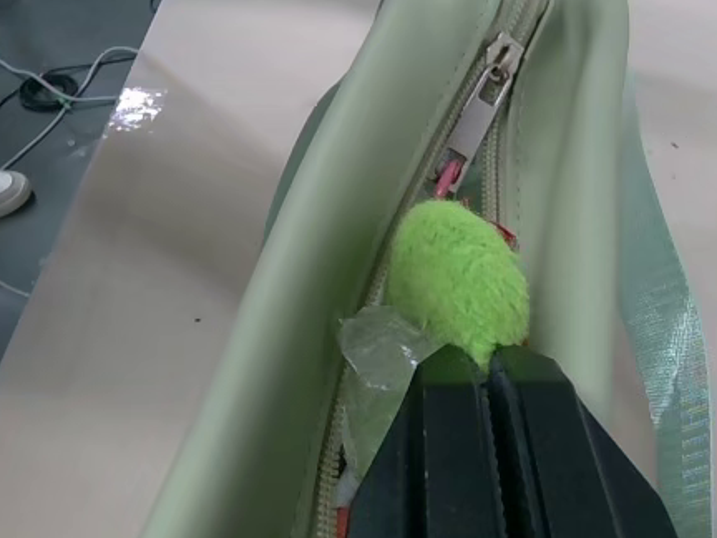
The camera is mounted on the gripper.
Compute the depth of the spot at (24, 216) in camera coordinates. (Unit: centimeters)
123.6cm, roughly.
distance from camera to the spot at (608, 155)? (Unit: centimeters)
Close to 13.0cm.
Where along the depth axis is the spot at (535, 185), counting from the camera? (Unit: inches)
Its depth is about 5.3in.
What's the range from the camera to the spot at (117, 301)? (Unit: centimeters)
Roughly 29.1cm.
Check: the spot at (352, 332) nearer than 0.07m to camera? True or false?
False.
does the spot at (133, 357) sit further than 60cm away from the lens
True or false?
False.
